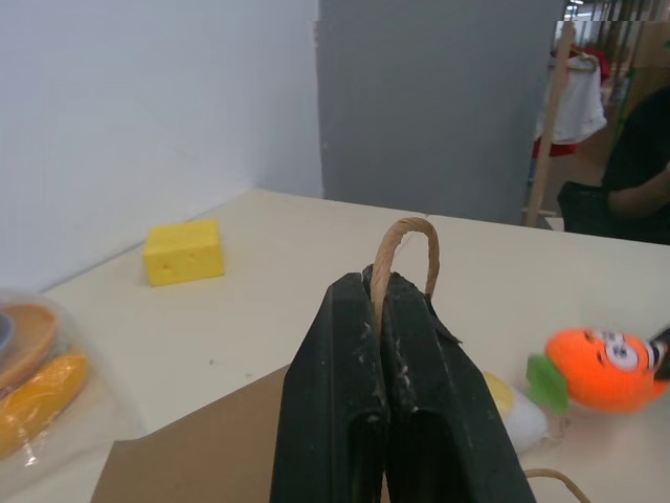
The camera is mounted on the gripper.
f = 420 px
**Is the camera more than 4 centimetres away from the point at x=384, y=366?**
Yes

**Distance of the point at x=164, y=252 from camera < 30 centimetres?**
No

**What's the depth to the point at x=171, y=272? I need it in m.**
The depth is 0.566 metres.

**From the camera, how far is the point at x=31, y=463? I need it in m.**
It's 0.323 metres away.

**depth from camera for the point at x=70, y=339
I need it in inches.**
Estimated at 17.8 inches.

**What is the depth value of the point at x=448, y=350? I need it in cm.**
6.7 centimetres.

